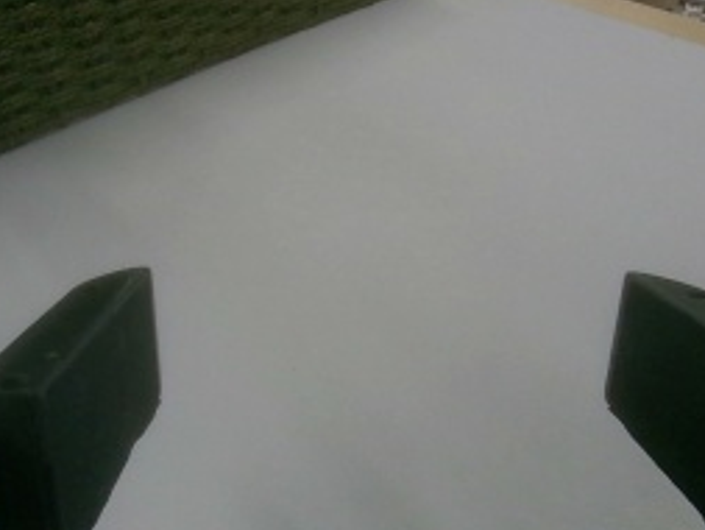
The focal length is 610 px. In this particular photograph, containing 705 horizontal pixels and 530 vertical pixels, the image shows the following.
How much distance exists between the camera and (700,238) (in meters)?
0.282

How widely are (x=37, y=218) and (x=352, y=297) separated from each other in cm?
16.5

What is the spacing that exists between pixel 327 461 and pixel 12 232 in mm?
196

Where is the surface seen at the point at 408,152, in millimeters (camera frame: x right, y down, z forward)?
(30, -62, 333)

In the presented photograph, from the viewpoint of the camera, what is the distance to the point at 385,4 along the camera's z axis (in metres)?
0.478

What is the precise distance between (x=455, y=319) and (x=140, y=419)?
174mm

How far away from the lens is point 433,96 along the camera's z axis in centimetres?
37.5

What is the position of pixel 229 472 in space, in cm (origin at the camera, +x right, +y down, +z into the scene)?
(-4.1, 6.9, 20.1)

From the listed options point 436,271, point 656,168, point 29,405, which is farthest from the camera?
point 656,168

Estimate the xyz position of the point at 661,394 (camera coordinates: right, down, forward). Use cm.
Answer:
(4.5, 1.9, 8.9)

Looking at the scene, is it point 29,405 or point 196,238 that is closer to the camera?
point 29,405

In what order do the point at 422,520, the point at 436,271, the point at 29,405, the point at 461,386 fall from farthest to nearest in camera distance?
the point at 436,271
the point at 461,386
the point at 422,520
the point at 29,405

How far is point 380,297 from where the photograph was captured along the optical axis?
258 millimetres

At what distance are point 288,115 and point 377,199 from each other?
9.5 centimetres

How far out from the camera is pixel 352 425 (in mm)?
214

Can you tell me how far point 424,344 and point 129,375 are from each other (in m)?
0.165

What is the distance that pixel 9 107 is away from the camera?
0.327 metres

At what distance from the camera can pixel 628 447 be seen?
208 millimetres

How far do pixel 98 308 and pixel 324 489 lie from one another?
0.136 m

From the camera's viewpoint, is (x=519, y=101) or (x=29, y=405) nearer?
(x=29, y=405)

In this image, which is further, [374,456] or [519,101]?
[519,101]

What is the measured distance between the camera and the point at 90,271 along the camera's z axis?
268 millimetres

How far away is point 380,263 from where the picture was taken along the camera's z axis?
271mm
